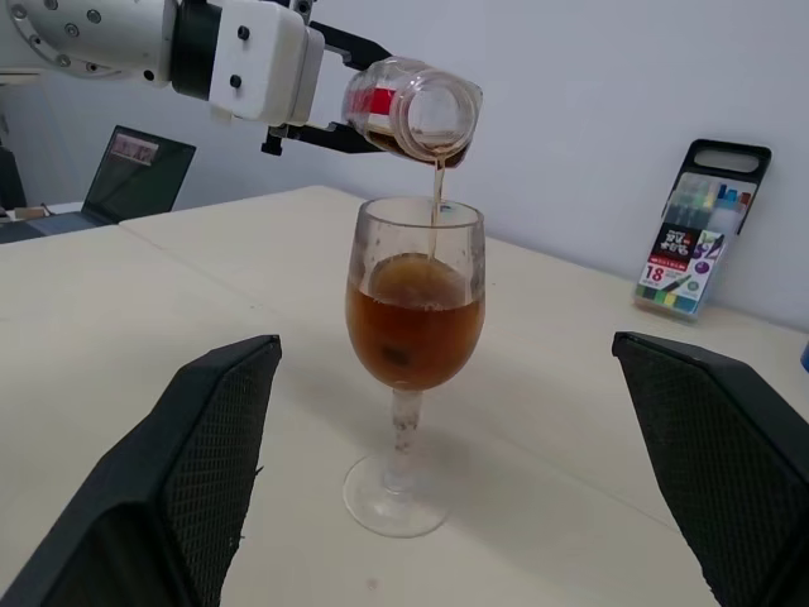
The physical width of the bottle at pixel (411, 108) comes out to 0.041 meters.
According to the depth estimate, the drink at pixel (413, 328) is 0.221 meters from the camera.
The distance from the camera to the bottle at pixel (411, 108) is 0.219 meters.
